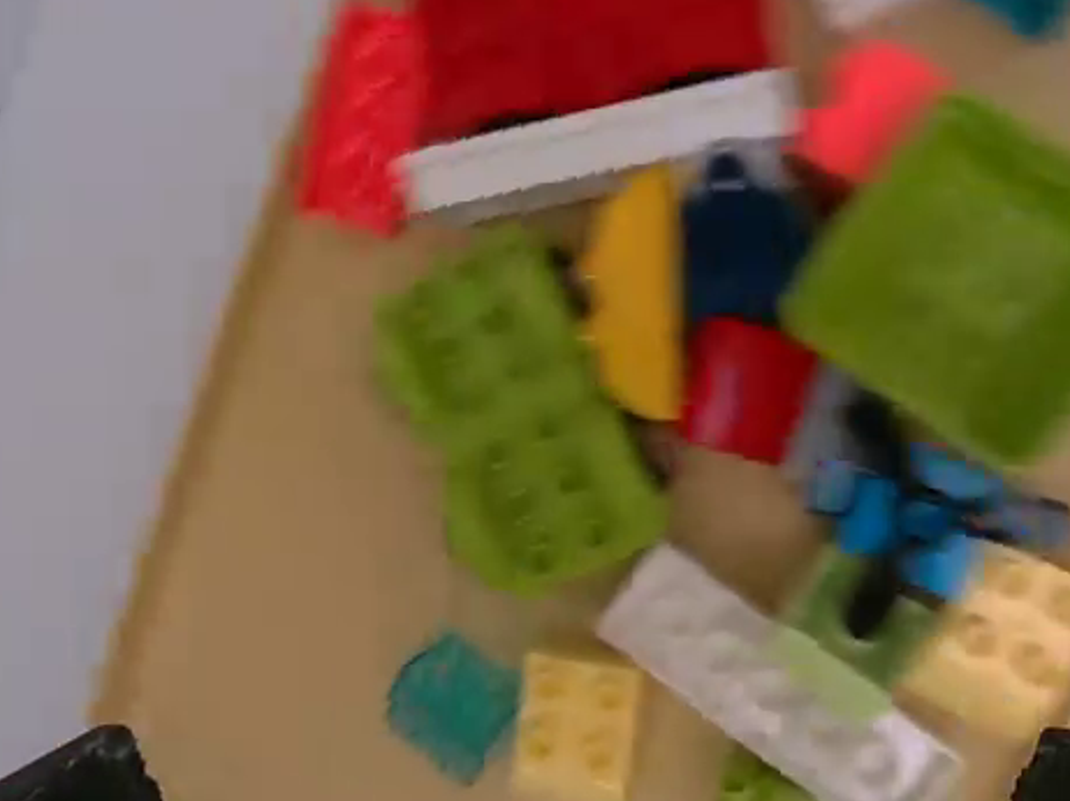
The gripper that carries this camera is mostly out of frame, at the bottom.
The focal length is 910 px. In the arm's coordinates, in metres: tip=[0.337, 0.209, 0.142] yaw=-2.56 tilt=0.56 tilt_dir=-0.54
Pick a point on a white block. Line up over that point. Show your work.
White block: pixel (781, 693)
Going straight down, the gripper lands at: (734, 600)
Gap right in the image ~ 0.013 m
Gap up in the image ~ -0.024 m
Image right, in the arm's axes = (cos(yaw), sin(yaw)) = (cos(-2.56), sin(-2.56)) = (-0.836, -0.549)
Image up, in the arm's axes = (-sin(yaw), cos(yaw)) = (0.549, -0.836)
Move = gap right * image right + gap up * image up = 0.013 * (-0.836, -0.549) + (-0.024) * (0.549, -0.836) = (-0.024, 0.013) m
New position = tip + move = (0.337, 0.209) + (-0.024, 0.013) = (0.313, 0.222) m
Distance to move = sqrt((-0.024)**2 + 0.013**2) = 0.027 m
Already lined up (within 0.02 m)? 0.027 >= 0.02, so no
